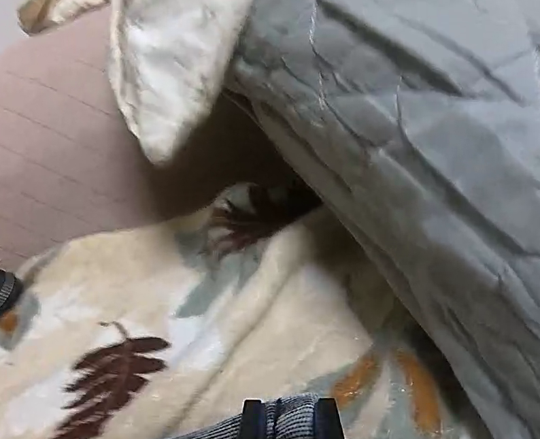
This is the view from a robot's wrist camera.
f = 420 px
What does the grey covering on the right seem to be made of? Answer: It seems to be made of quilted fabric.
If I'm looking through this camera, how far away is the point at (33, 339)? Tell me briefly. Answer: It's roughly 0.260 m from the lens.
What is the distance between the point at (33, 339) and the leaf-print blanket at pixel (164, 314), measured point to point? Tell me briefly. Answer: Straight line: 0.108 m.
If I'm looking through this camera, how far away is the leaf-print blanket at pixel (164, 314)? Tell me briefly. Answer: Somewhere near 0.258 m.
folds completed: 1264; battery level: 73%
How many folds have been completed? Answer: 1264 folds have been completed.
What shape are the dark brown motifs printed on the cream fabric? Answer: Leaf
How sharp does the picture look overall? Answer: Soft and slightly blurry
